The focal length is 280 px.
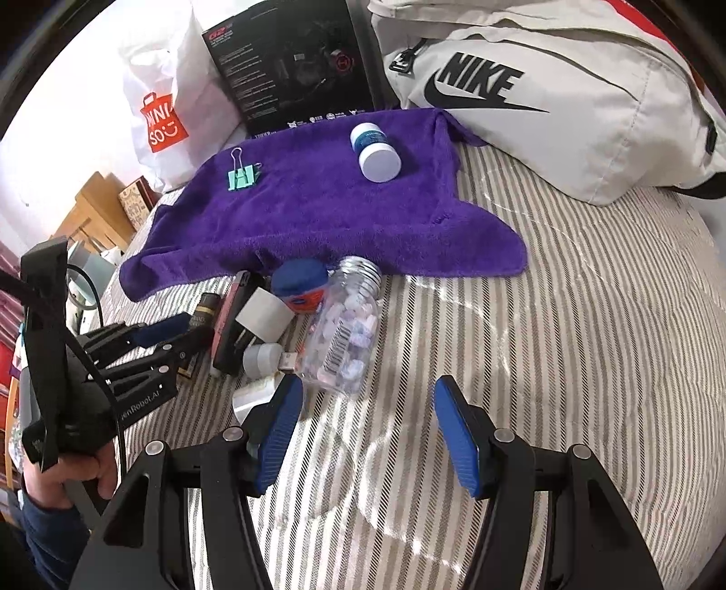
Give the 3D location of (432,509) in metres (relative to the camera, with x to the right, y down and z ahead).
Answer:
(0.032, 0.102, 0.113)

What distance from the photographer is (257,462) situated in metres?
0.065

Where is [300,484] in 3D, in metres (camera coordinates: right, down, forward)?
(-0.039, 0.099, 0.132)

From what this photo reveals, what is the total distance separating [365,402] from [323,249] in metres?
0.099

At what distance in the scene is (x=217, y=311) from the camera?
0.689 feet

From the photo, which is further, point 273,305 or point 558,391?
point 273,305

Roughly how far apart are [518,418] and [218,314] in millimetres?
230

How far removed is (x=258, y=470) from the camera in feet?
0.209

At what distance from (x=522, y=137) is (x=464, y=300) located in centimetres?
16.6

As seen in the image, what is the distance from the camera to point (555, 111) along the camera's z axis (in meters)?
0.141

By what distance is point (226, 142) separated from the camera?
0.352 m

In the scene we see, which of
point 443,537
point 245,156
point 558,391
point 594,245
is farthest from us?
point 245,156

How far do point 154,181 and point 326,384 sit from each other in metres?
0.527

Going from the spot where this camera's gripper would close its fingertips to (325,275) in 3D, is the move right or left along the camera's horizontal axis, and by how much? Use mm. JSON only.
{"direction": "left", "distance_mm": 27}

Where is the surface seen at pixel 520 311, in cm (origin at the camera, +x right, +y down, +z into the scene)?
(9.4, 0.1, 15.6)

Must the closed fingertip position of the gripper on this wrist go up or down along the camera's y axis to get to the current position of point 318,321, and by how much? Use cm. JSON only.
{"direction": "up", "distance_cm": 3.0}

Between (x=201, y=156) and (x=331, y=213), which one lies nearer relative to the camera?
(x=331, y=213)

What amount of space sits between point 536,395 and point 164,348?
9.22 inches

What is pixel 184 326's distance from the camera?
0.200 m

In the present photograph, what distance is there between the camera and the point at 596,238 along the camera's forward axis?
166 millimetres

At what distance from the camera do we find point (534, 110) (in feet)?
0.509

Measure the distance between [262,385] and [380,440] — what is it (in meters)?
0.071

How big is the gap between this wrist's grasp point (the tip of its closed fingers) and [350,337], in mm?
27

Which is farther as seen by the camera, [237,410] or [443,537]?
[237,410]

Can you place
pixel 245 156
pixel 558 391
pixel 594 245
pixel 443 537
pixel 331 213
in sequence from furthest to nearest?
pixel 245 156 → pixel 331 213 → pixel 594 245 → pixel 558 391 → pixel 443 537

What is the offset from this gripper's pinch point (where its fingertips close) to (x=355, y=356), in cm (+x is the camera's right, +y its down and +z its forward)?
(-0.8, -1.3, 0.9)

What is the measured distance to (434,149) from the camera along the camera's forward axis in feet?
0.723
